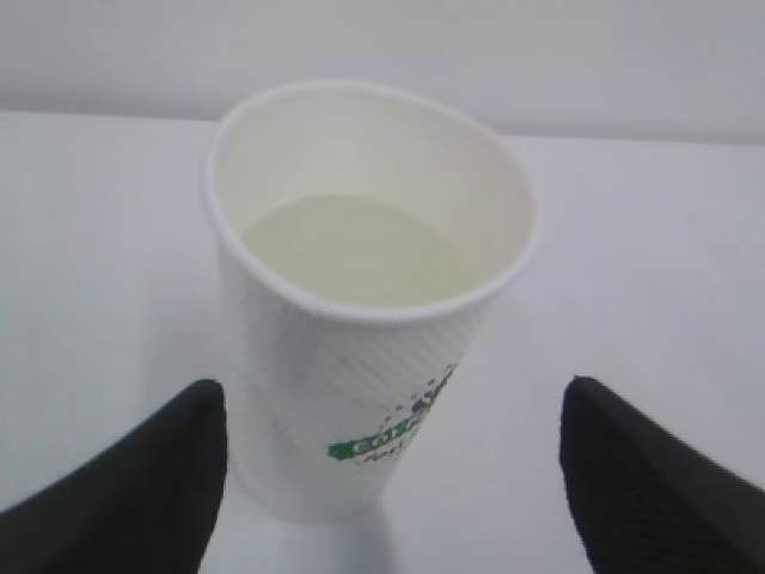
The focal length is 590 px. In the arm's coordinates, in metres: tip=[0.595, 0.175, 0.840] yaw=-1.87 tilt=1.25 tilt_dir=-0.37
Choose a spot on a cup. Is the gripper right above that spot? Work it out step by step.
Cup: at (360, 324)
Going straight down, the gripper lands at: (393, 422)
Gap right in the picture: about -0.013 m
Gap up in the picture: about 0.000 m
Picture right, in the arm's axes = (cos(yaw), sin(yaw)) = (cos(-1.87), sin(-1.87)) = (-0.295, -0.956)
Picture up, in the arm's axes = (-sin(yaw), cos(yaw)) = (0.956, -0.295)
Move = gap right * picture right + gap up * picture up = -0.013 * (-0.295, -0.956) + 0.000 * (0.956, -0.295) = (0.004, 0.012) m
New position = tip + move = (0.595, 0.175) + (0.004, 0.012) = (0.599, 0.187) m
Distance to move = sqrt(0.004^2 + 0.012^2) = 0.013 m
Lined up (within 0.02 m)? 0.013 < 0.02, so yes
